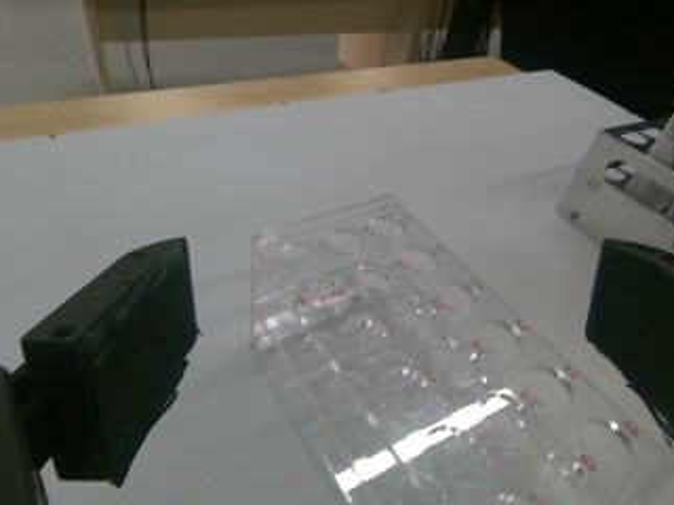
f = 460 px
**What's the z-distance of the metal rack near (632,194) from the camera?
1. 0.31 m
2. 0.18 m**
1

**In the actual world, the metal rack near (632,194) is how far from the spot at (548,306)?
1. 0.11 m
2. 0.02 m
3. 0.04 m
4. 0.06 m**
1

**Looking at this photo, what's the depth of the spot at (548,306)?
1. 0.29 m
2. 0.14 m**
1

**What distance is there between the spot at (70,47) and the spot at (584,221)?
1. 1.55 m
2. 0.99 m
3. 2.42 m**
3

**Where along the depth axis is the spot at (70,47), counting from the camera?
1. 2.09 m
2. 3.94 m
3. 1.11 m
4. 7.44 m**
1

